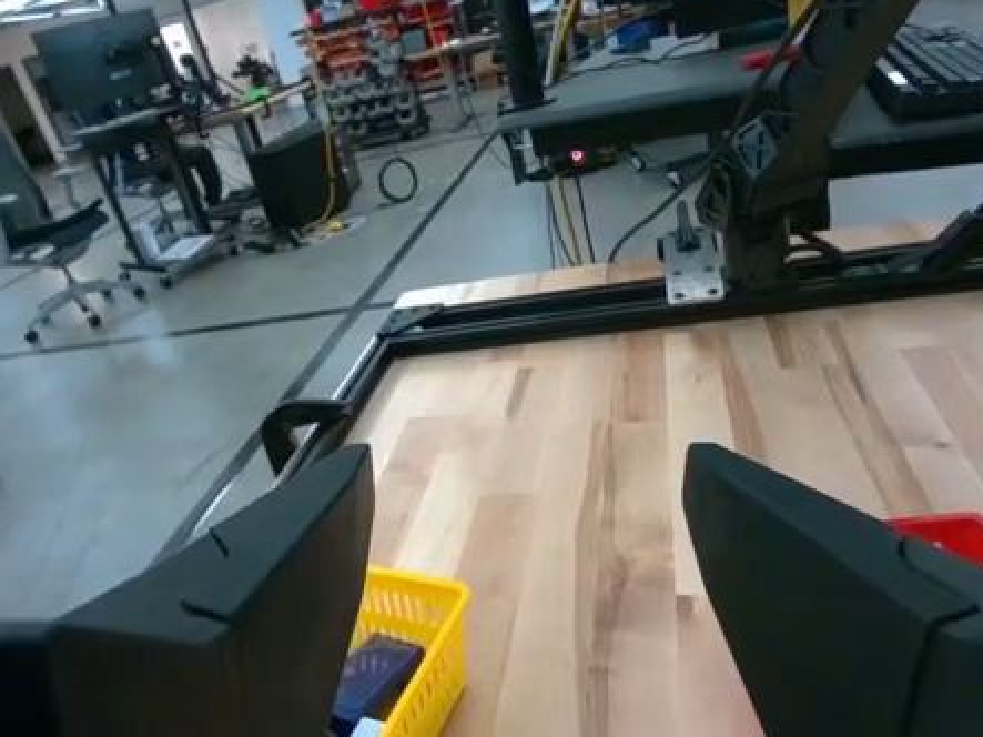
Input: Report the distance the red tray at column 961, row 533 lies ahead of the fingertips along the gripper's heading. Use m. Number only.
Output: 0.172
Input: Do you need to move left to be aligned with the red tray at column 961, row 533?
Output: No.
